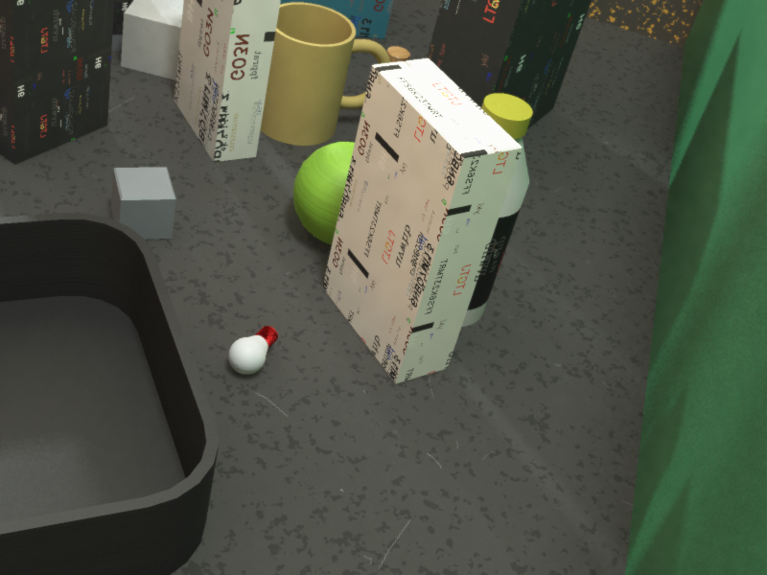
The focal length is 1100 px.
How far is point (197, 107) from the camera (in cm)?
82.7
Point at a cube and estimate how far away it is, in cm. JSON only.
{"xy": [144, 200], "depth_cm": 71.1}
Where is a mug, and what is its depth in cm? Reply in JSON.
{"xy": [311, 73], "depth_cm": 81.7}
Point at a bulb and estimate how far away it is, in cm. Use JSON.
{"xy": [251, 351], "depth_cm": 64.5}
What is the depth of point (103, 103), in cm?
80.7
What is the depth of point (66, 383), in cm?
62.0
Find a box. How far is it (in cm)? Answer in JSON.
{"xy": [416, 216], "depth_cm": 62.0}
